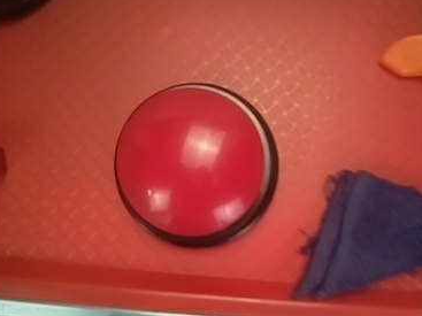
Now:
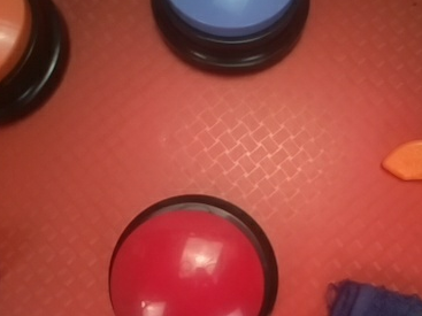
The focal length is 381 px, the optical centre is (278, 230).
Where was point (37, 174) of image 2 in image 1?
[43, 67]
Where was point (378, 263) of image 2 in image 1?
[376, 157]
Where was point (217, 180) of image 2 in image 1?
[219, 73]
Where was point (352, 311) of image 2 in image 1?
[350, 198]
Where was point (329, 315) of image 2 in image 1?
[328, 206]
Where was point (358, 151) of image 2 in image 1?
[357, 47]
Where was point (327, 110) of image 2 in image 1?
[326, 7]
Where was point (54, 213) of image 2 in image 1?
[60, 105]
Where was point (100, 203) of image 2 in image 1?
[105, 96]
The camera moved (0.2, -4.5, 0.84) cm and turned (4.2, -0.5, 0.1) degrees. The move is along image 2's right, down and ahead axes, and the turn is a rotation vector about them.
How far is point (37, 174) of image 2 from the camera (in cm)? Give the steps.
Match in image 1: (43, 67)
Lens distortion: too large to triangulate
Depth by eye ~ 20.3 cm
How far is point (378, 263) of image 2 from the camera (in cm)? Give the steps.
Match in image 1: (376, 157)
Lens distortion: small
With the camera's turn undone = (376, 157) rotated by (-4.2, 0.5, -0.1) degrees = (378, 185)
Shift in y = 185 - 263 = -78 px
Pixels from centre = 185 - 230 = -45 px
Depth = (focal length * move down - pixels from centre * move ahead) / shift = (381 * (-4.5) - (-45) * 0.84) / (-78) = (-1714.5 - (-37.8)) / (-78) = -1676.7 / (-78) = 21.5 cm
